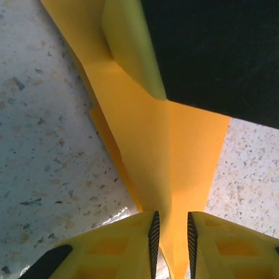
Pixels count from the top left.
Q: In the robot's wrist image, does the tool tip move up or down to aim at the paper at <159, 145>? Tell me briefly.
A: It's up.
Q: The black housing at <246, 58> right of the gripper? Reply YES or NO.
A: YES
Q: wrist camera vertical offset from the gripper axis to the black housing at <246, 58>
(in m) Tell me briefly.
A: Approximately 0.066 m up.
